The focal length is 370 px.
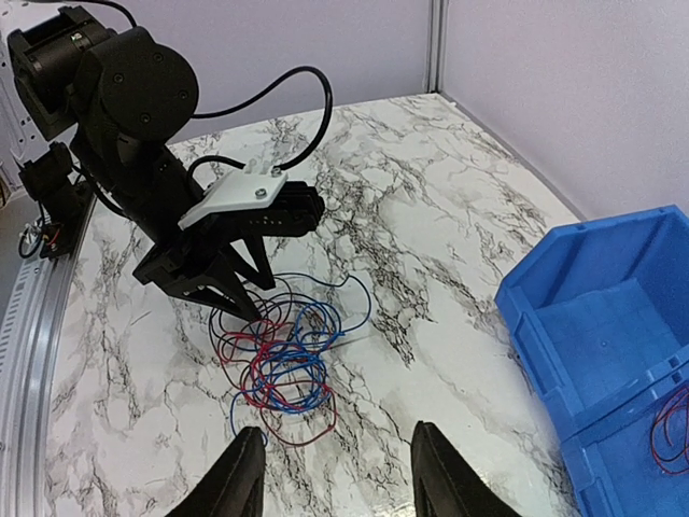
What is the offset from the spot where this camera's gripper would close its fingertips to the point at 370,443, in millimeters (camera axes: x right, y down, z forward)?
(28, 102, 186)

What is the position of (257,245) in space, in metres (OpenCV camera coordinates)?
(-0.064, -0.009, 0.302)

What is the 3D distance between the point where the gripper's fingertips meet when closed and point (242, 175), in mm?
195

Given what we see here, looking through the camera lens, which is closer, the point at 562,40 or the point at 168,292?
the point at 168,292

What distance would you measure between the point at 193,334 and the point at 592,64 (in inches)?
23.19

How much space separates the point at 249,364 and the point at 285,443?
0.085 m

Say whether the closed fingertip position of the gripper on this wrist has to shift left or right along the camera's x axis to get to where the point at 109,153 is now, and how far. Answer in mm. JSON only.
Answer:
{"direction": "left", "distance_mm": 138}

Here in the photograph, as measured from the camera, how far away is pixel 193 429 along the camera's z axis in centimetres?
29.1

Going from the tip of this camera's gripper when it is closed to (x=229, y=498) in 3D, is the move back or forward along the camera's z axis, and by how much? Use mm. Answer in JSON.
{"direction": "back", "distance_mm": 28}

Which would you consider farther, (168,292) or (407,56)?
(407,56)

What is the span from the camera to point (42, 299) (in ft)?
1.324

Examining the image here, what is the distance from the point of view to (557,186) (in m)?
0.499

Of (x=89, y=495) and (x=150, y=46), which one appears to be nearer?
(x=150, y=46)

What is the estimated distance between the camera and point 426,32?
0.697 metres

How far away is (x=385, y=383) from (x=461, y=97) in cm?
63.2

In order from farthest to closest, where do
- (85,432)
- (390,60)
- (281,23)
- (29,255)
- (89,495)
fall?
1. (390,60)
2. (281,23)
3. (29,255)
4. (85,432)
5. (89,495)

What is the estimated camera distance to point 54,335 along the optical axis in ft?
1.192

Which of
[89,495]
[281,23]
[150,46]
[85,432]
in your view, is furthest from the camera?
[281,23]

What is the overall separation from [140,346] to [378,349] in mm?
248

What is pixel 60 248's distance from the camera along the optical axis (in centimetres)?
45.9

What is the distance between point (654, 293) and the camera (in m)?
0.329

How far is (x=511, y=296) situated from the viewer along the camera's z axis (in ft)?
0.985

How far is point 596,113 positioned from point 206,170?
594 mm

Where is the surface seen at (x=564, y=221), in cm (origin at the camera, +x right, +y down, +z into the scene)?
(31.6, -4.8, 44.5)

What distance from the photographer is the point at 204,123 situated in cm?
70.7

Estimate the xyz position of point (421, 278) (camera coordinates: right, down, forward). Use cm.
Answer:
(9.3, 2.4, 39.5)

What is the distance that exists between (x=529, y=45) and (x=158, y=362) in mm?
664
